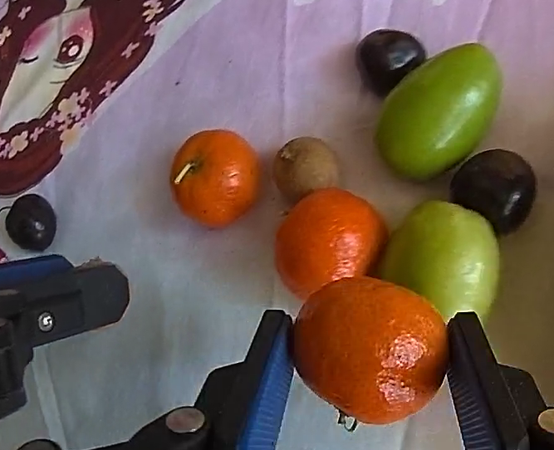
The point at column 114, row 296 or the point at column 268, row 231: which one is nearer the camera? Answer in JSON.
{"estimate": "point at column 114, row 296"}

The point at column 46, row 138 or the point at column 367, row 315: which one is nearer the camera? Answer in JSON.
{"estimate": "point at column 367, row 315"}

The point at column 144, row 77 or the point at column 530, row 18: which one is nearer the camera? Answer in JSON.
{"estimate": "point at column 530, row 18"}

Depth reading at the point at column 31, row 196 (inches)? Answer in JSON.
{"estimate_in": 9.4}

